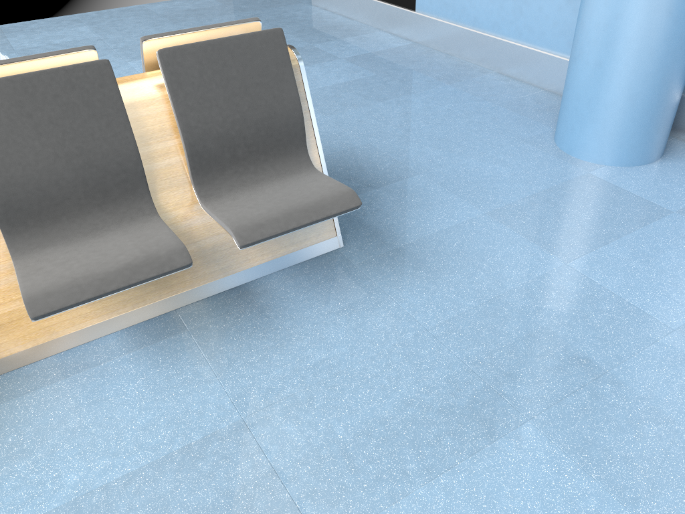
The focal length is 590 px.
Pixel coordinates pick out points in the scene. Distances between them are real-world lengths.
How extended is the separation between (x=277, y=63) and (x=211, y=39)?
300 mm

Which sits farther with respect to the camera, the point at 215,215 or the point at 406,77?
the point at 406,77

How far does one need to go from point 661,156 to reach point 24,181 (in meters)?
3.10

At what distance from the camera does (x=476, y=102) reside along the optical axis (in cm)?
399

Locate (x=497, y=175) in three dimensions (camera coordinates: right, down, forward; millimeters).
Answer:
(819, -430, 3137)

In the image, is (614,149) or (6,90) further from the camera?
(614,149)

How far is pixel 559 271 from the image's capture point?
244 cm

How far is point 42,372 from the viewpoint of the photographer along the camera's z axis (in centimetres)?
204

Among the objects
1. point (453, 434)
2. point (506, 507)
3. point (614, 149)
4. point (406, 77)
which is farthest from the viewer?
point (406, 77)

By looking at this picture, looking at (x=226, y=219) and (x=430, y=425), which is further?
(x=226, y=219)

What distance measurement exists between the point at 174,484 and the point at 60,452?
0.39 meters

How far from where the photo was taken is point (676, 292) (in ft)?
7.58

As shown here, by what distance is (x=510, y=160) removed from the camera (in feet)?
10.8

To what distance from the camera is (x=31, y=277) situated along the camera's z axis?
1822 millimetres

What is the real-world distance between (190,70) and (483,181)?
1.63 m

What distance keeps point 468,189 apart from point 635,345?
1210 millimetres

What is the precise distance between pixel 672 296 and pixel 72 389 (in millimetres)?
2216

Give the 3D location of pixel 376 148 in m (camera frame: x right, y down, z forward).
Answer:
(0.20, -0.63, 3.45)

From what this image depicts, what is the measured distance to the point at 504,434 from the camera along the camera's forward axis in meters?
1.79

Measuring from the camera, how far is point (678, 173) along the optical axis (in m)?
3.11

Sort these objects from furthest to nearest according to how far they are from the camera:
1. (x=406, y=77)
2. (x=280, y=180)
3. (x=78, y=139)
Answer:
(x=406, y=77) → (x=280, y=180) → (x=78, y=139)

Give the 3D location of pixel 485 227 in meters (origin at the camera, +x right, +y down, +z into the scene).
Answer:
(0.66, -0.14, 2.73)

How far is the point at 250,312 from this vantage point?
2.27m
